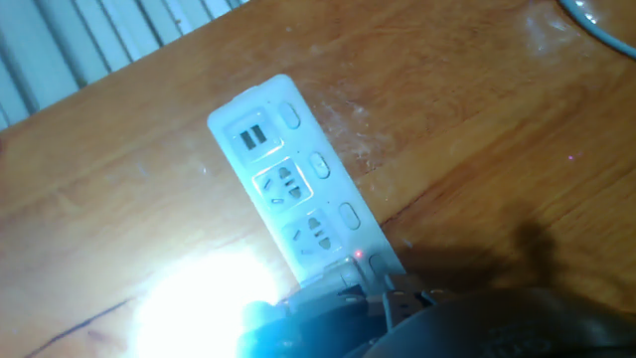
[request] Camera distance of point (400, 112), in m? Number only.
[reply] 0.355
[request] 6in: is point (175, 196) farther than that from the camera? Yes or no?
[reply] yes
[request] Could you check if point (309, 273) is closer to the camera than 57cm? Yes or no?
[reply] yes
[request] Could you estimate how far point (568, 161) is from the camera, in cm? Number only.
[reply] 35.1
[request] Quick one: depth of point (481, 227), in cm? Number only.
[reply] 34.8
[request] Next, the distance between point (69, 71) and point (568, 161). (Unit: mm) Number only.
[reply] 402
